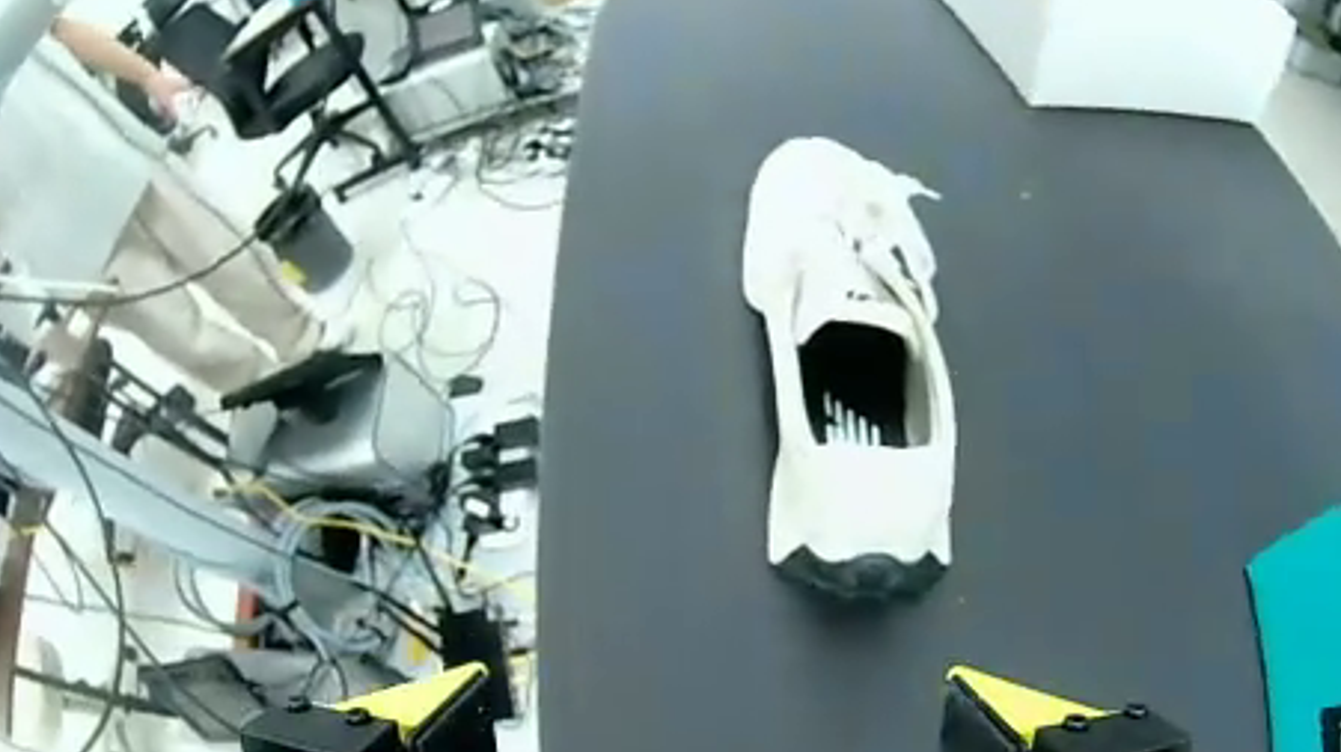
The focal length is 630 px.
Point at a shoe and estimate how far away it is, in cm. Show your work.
Pixel: (839, 260)
Edges: (773, 376), (945, 360)
Size in the image = √((945 − 773)² + (376 − 360)²) = 173 px
Real size ≈ 7.8 cm
Depth = focal length × real size ÷ size in the image = 630 × 7.8 ÷ 173 = 28.4 cm
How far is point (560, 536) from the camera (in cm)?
34.6
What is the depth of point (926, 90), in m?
0.464
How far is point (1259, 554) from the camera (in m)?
0.261
